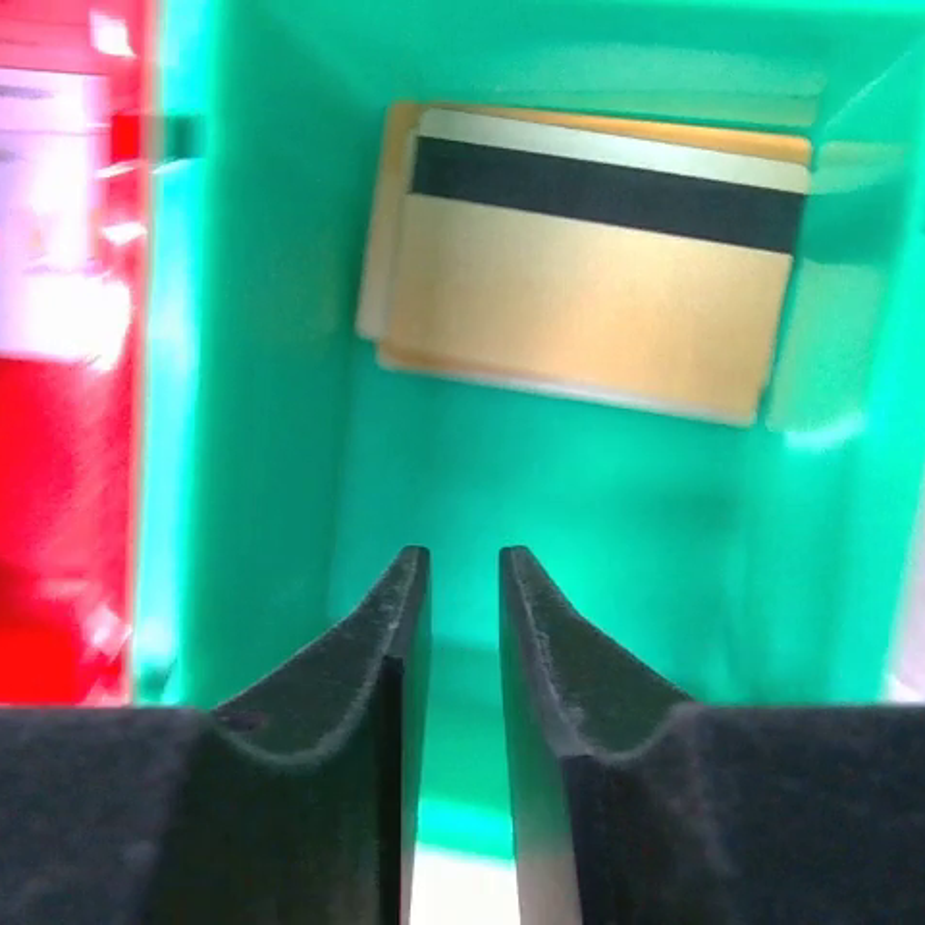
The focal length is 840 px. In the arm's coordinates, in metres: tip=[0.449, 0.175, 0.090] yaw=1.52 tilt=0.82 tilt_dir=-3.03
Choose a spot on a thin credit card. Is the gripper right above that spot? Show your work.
Thin credit card: pixel (596, 249)
Going straight down, the gripper lands at: (506, 518)
Error right in the image ≈ 0.021 m
Error up in the image ≈ 0.061 m
Image right, in the arm's axes = (cos(yaw), sin(yaw)) = (cos(1.52), sin(1.52)) = (0.051, 0.999)
Image up, in the arm's axes = (-sin(yaw), cos(yaw)) = (-0.999, 0.051)
Move = error right * image right + error up * image up = 0.021 * (0.051, 0.999) + 0.061 * (-0.999, 0.051) = (-0.060, 0.024) m
Goal = tip + move = (0.449, 0.175) + (-0.060, 0.024) = (0.389, 0.199) m
Distance to move = sqrt((-0.060)^2 + 0.024^2) = 0.065 m
Lined up (within 0.02 m)? 0.065 >= 0.02, so no
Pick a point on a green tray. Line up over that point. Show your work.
Green tray: pixel (719, 534)
Going straight down, the gripper lands at: (506, 518)
Error right in the image ≈ 0.050 m
Error up in the image ≈ -0.003 m
Image right, in the arm's axes = (cos(yaw), sin(yaw)) = (cos(1.52), sin(1.52)) = (0.051, 0.999)
Image up, in the arm's axes = (-sin(yaw), cos(yaw)) = (-0.999, 0.051)
Move = error right * image right + error up * image up = 0.050 * (0.051, 0.999) + (-0.003) * (-0.999, 0.051) = (0.006, 0.050) m
Goal = tip + move = (0.449, 0.175) + (0.006, 0.050) = (0.455, 0.225) m
Distance to move = sqrt(0.006^2 + 0.050^2) = 0.050 m
Lined up before the move (within 0.02 m)? 0.050 >= 0.02, so no
